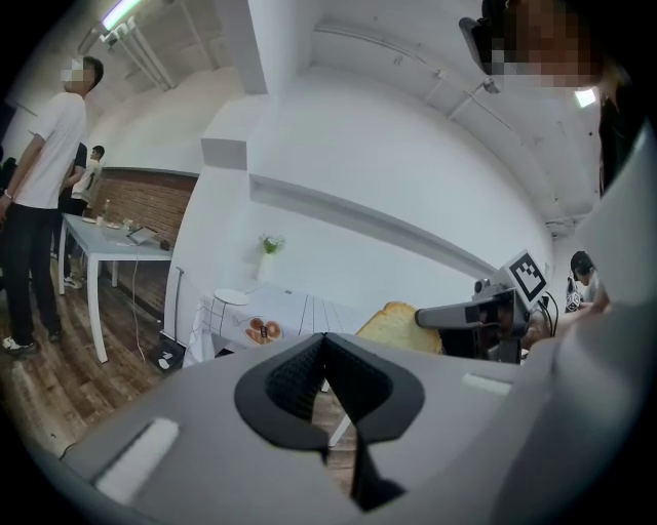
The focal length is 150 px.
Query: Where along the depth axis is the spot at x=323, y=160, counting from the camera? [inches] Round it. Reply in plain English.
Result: The distance from the camera to the spot at x=323, y=160 is 39 in.
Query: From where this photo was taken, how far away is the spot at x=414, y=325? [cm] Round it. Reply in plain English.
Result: In this image, the depth of the spot at x=414, y=325 is roughly 17 cm.
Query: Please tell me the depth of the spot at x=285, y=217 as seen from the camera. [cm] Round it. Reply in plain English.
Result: Looking through the camera, the spot at x=285, y=217 is about 112 cm away.
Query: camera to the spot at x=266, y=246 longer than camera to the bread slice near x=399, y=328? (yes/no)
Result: Yes
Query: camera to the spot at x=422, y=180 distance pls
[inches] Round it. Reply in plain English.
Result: The distance between the lens and the spot at x=422, y=180 is 41 in.
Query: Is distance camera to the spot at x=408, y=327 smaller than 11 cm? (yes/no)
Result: No
